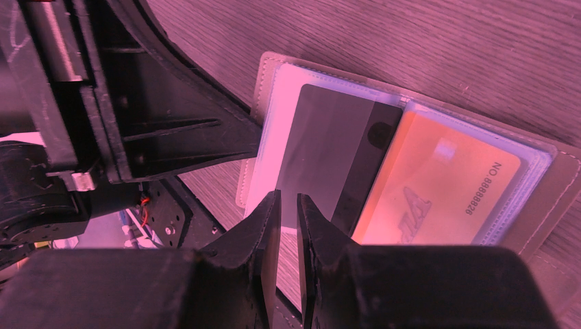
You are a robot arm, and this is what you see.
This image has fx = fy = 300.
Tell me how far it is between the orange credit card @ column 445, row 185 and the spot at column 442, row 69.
5.7 cm
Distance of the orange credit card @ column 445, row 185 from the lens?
12.8 cm
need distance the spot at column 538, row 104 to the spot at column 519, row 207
4.5 cm
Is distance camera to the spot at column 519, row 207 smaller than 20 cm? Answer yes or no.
yes
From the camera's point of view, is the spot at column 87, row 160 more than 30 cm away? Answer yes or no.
no
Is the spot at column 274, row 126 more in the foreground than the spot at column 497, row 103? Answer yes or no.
no
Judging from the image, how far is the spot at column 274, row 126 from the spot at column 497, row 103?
10.5 cm
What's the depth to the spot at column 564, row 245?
12.5 cm
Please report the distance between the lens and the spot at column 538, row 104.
12.2 cm
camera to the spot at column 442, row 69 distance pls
14.1 cm
